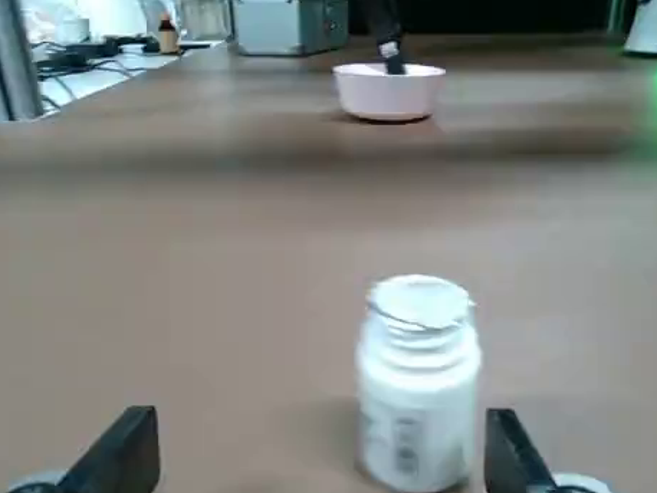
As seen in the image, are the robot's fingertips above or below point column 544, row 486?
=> The robot's fingertips appear above point column 544, row 486 in the image.
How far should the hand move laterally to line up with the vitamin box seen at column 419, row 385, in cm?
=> About 2.5 cm to the right.
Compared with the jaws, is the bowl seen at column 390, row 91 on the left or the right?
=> Going by the photo, right.
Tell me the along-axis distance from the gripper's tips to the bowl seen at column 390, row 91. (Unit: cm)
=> 42.1 cm from the fingertips.
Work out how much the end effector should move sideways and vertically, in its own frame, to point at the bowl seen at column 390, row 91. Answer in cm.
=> Move 3.5 cm to the right and 14.2 cm up.
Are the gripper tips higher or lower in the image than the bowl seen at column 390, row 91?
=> The gripper tips are lower in the image.
